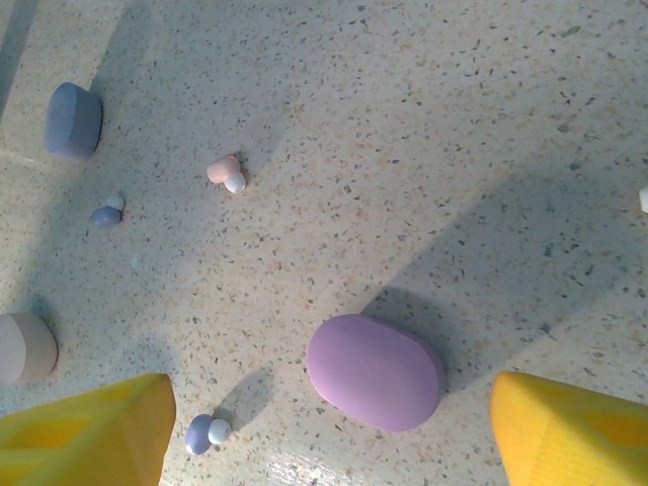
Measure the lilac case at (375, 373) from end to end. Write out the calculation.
Actual size ≈ 5.9 cm
Opposite edges: (309, 345), (440, 400)
Size in the image = √((440 − 309)² + (400 − 345)²) = 142 px
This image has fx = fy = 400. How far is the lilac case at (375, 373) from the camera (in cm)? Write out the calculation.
Depth = focal length × actual size / size in the image = 400 × 5.9 / 142 = 16.6 cm
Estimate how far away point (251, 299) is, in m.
0.227
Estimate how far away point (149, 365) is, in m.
0.256
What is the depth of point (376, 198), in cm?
20.1
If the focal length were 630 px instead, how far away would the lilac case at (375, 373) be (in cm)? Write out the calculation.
Depth = focal length × actual size / size in the image = 630 × 5.9 / 142 = 26.2 cm
